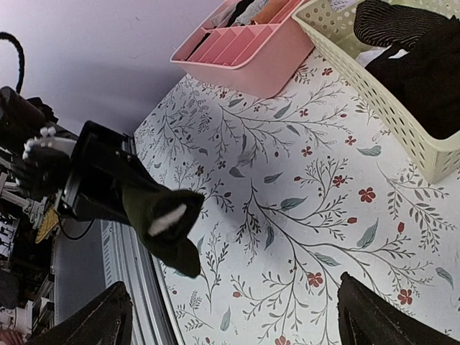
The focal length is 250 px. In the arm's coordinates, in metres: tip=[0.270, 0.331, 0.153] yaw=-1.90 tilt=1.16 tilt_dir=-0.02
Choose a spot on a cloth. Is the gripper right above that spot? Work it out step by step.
Cloth: pixel (384, 24)
Where the gripper would land: (327, 301)
Error right in the picture ~ 0.178 m
Error up in the picture ~ 0.279 m
Picture right, in the arm's axes = (cos(yaw), sin(yaw)) = (cos(-1.90), sin(-1.90)) = (-0.323, -0.946)
Picture up, in the arm's axes = (-sin(yaw), cos(yaw)) = (0.946, -0.323)
Move = error right * picture right + error up * picture up = 0.178 * (-0.323, -0.946) + 0.279 * (0.946, -0.323) = (0.206, -0.259) m
Target = tip + move = (0.270, 0.331) + (0.206, -0.259) = (0.476, 0.072) m
Length of the move = sqrt(0.206**2 + (-0.259)**2) = 0.331 m
Lined up (within 0.02 m)? 0.331 >= 0.02, so no
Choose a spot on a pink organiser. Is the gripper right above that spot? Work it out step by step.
Pink organiser: pixel (251, 59)
Where the gripper would land: (327, 301)
Error right in the picture ~ -0.006 m
Error up in the picture ~ 0.280 m
Picture right, in the arm's axes = (cos(yaw), sin(yaw)) = (cos(-1.90), sin(-1.90)) = (-0.323, -0.946)
Picture up, in the arm's axes = (-sin(yaw), cos(yaw)) = (0.946, -0.323)
Move = error right * picture right + error up * picture up = -0.006 * (-0.323, -0.946) + 0.280 * (0.946, -0.323) = (0.267, -0.085) m
Target = tip + move = (0.270, 0.331) + (0.267, -0.085) = (0.537, 0.246) m
Length of the move = sqrt(0.267**2 + (-0.085)**2) = 0.280 m
Lined up (within 0.02 m)? 0.280 >= 0.02, so no
